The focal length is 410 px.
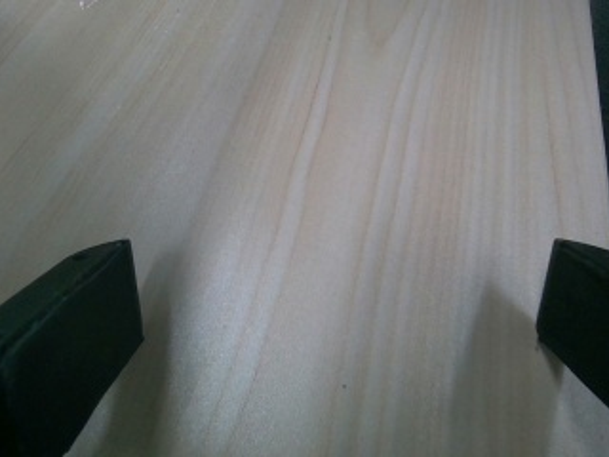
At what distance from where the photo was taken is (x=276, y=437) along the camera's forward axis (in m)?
0.088

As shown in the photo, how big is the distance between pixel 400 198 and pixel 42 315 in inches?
3.50

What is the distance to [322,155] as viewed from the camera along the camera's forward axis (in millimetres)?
122

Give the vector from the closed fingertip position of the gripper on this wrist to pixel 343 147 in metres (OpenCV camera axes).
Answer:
(0.004, -0.032, 0.010)

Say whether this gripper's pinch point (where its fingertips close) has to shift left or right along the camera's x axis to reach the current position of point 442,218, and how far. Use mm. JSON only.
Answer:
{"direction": "right", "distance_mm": 30}

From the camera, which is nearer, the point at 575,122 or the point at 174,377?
the point at 174,377

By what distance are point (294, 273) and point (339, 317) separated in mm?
16

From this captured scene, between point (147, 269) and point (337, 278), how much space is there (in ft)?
0.159

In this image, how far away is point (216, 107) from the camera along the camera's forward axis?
129 millimetres

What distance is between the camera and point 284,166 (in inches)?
4.72

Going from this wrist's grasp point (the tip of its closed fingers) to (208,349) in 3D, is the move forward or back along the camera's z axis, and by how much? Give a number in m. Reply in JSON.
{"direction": "back", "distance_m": 0.018}

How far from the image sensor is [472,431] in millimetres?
90

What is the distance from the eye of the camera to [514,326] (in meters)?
0.101

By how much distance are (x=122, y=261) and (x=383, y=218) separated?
6.7 centimetres

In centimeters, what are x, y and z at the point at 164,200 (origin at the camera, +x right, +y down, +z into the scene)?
(-3.9, -0.8, 11.4)

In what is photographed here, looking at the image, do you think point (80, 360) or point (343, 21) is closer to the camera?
point (80, 360)

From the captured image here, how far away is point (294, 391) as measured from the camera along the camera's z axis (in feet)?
0.304

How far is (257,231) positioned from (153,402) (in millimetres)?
48

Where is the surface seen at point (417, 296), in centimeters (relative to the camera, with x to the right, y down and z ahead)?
(2.8, 1.7, 10.4)

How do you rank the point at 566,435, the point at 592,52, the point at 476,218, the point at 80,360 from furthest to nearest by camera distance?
the point at 592,52, the point at 476,218, the point at 566,435, the point at 80,360

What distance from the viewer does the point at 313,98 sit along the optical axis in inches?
5.20

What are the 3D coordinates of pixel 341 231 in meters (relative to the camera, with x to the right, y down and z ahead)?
(0.010, 0.001, 0.111)

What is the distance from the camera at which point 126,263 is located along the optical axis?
0.078 m

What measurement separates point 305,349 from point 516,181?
0.254ft

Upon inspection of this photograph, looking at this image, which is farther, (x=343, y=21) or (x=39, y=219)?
(x=343, y=21)

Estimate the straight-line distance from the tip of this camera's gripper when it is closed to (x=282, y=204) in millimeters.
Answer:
20

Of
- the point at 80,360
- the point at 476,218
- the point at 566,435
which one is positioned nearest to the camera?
the point at 80,360
